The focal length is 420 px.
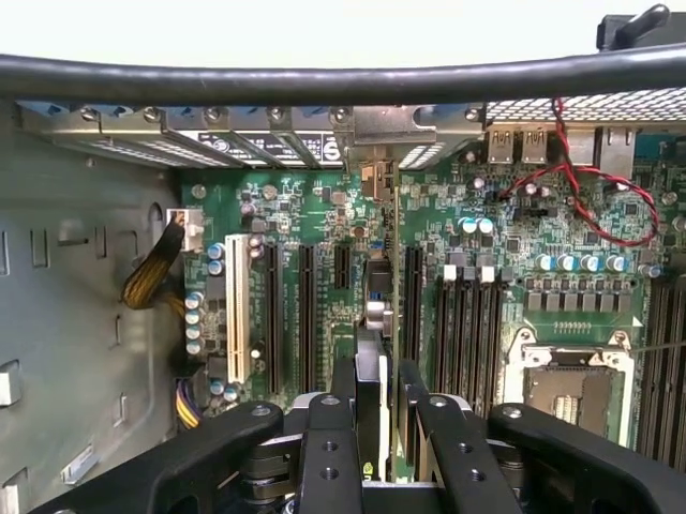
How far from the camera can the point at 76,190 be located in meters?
0.17

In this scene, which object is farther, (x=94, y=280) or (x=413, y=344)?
(x=413, y=344)

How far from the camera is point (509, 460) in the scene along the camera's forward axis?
0.10m

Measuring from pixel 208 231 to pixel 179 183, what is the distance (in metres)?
0.03

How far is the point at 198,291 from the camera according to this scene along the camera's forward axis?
25.2 cm

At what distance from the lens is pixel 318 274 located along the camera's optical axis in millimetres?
249

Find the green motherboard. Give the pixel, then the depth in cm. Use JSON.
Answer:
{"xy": [504, 269], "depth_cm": 22.7}

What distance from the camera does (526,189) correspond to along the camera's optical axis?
0.23m

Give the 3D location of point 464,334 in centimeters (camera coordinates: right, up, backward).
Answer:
(7.1, -4.2, -24.6)

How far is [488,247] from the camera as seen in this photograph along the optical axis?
243mm

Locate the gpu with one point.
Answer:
(373,321)

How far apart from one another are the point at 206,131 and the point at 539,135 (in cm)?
17.1

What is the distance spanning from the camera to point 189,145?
16.2cm

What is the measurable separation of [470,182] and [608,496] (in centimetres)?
18.4

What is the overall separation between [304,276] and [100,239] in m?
0.10

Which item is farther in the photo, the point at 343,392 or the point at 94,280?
the point at 94,280

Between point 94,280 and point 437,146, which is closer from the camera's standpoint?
point 437,146

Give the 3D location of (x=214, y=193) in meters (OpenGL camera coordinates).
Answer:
(-0.074, 0.040, -0.246)

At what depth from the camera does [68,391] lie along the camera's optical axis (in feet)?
0.53
